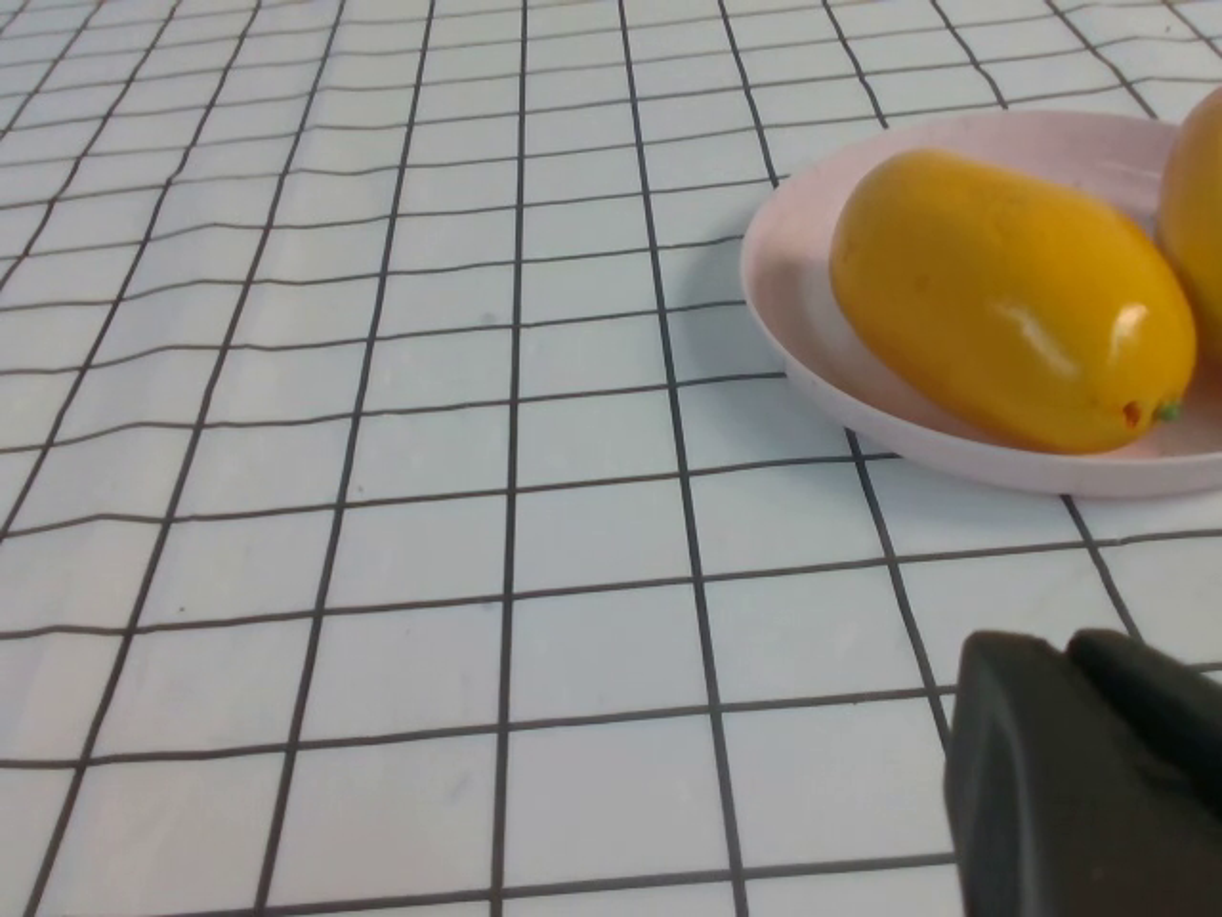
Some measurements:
The mango at (1007, 291) is approximately 65 mm in width.
In the real world, the longest dimension of the mango at (1007, 291) is about 108 mm.
From where the picture was taken, the mango at (1007, 291) is about 285 mm away.
The distance from the camera to the pink plate is 400 mm.
